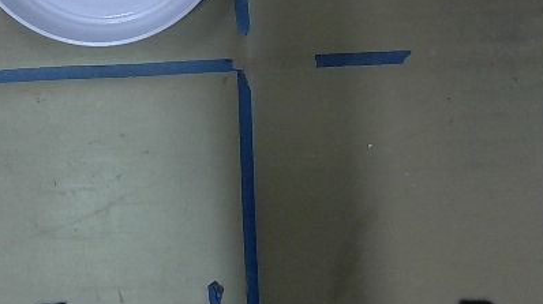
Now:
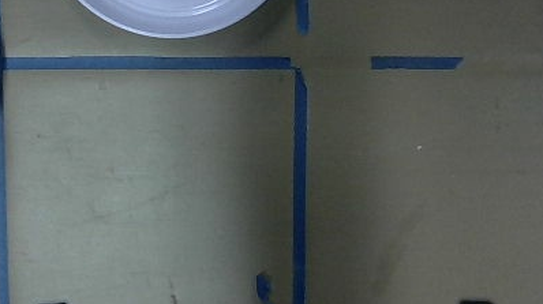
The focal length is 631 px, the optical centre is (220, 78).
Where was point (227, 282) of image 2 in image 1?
[179, 293]
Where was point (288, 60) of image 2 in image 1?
[230, 62]
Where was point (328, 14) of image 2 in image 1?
[268, 13]
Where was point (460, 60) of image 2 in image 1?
[408, 54]
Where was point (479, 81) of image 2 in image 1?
[429, 75]
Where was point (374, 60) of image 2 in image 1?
[319, 58]
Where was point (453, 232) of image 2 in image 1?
[411, 232]
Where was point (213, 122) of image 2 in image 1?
[156, 129]
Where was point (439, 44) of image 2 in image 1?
[386, 38]
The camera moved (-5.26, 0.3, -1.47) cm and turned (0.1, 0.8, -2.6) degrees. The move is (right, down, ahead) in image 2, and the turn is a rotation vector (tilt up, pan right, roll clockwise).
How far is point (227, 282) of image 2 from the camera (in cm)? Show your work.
Match in image 1: (179, 293)
Lens distortion: small
With the camera's turn undone = (179, 293) rotated by (-0.1, -0.8, 2.6) degrees = (160, 292)
Parallax in x = 160 − 227 = -67 px
Pixels from centre = 160 − 220 = -60 px
Depth = (focal length × move right − pixels from centre × move ahead) / parallax = (631 × (-5.26) − (-60) × (-1.47)) / (-67) = (-3319.06 − 88.2) / (-67) = -3407.26 / (-67) = 50.9 cm
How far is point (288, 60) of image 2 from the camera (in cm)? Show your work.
Match in image 1: (230, 62)
Lens distortion: small
With the camera's turn undone = (230, 62) rotated by (-0.1, -0.8, 2.6) degrees = (222, 63)
Parallax in x = 222 − 288 = -66 px
Pixels from centre = 222 − 220 = 2 px
Depth = (focal length × move right − pixels from centre × move ahead) / parallax = (631 × (-5.26) − 2 × (-1.47)) / (-66) = (-3319.06 − (-2.94)) / (-66) = -3316.12 / (-66) = 50.2 cm
